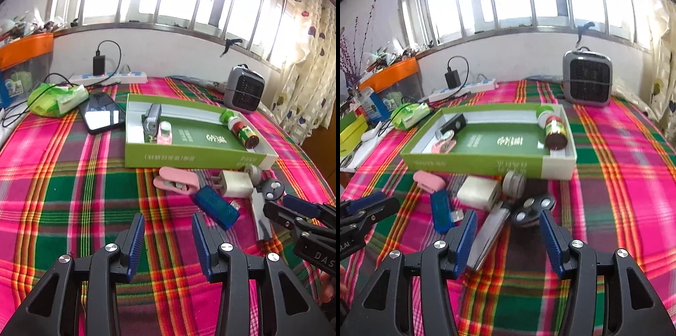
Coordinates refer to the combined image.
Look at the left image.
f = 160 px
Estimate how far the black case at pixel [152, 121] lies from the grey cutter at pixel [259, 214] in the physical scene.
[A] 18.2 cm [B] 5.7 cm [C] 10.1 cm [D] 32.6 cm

[A] 18.2 cm

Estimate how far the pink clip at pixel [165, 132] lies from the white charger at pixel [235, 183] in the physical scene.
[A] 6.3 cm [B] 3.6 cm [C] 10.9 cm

[C] 10.9 cm

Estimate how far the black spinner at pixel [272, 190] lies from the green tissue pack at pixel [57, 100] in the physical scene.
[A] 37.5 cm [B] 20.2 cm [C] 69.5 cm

[A] 37.5 cm

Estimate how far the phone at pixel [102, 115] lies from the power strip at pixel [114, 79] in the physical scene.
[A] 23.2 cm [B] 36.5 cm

[A] 23.2 cm

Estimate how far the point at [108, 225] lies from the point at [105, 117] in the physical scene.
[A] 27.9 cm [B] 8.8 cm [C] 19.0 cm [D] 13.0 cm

[C] 19.0 cm

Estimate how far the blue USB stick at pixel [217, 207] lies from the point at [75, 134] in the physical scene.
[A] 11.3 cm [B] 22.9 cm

[B] 22.9 cm

